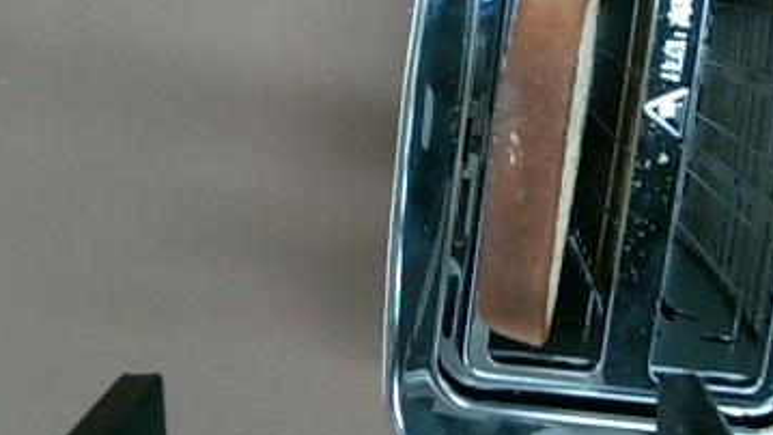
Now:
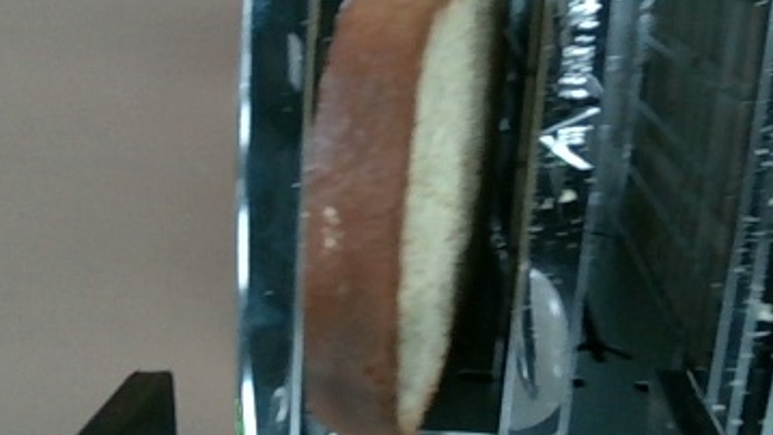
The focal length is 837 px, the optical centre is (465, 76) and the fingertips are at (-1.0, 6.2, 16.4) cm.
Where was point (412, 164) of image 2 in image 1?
[572, 107]
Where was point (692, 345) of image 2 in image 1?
[748, 307]
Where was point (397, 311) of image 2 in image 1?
[557, 213]
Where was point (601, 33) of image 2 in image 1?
[693, 32]
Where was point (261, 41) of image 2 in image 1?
[435, 28]
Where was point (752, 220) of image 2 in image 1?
out of view
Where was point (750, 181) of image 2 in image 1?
out of view
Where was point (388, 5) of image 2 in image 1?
out of view
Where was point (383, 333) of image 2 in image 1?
[548, 228]
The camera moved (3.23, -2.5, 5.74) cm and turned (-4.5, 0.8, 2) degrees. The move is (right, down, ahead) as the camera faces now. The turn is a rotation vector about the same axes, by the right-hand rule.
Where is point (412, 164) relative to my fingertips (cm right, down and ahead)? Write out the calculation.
In image 1: (572, 107)
Lens distortion: small
Without the rotation = (572, 107) rotated by (4.5, -0.8, -2) degrees = (560, 38)
Parallax in x = 560 - 412 = 148 px
Pixels from centre = 560 - 465 = 95 px
Depth = (focal length · move right - pixels from centre · move ahead) / parallax = (837 · 3.23 - 95 · 5.74) / 148 = (2703.51 - 545.3) / 148 = 2158.21 / 148 = 14.6 cm
Right of the camera = (x - centre x) · depth / focal length = (412 - 465) · 14.6 / 837 = -0.9 cm
Down from the camera = (y - centre y) · depth / focal length = (164 - 76) · 14.6 / 837 = 1.5 cm
From the fingertips = (right, down, depth) - fingertips = (-0.9, 1.5, 14.6) - (-1.0, 6.2, 16.4) = (0.1, -4.7, -1.8) cm
Would the fingertips close on that exact spot? no
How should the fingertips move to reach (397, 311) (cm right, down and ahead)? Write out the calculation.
In image 1: (557, 213)
Lens distortion: small
Without the rotation = (557, 213) rotated by (4.5, -0.8, -2) degrees = (548, 143)
Parallax in y = 143 - 311 = -168 px
Pixels from centre = 143 - 76 = 67 px
Depth = (focal length · move down - pixels from centre · move ahead) / parallax = (837 · (-2.5) - 67 · 5.74) / (-168) = (-2092.5 - 384.58) / (-168) = -2477.08 / (-168) = 14.7 cm
Right of the camera = (x - centre x) · depth / focal length = (397 - 465) · 14.7 / 837 = -1.2 cm
Down from the camera = (y - centre y) · depth / focal length = (311 - 76) · 14.7 / 837 = 4.1 cm
From the fingertips = (right, down, depth) - fingertips = (-1.2, 4.1, 14.7) - (-1.0, 6.2, 16.4) = (-0.2, -2.1, -1.7) cm
Would the fingertips close on that exact spot? no
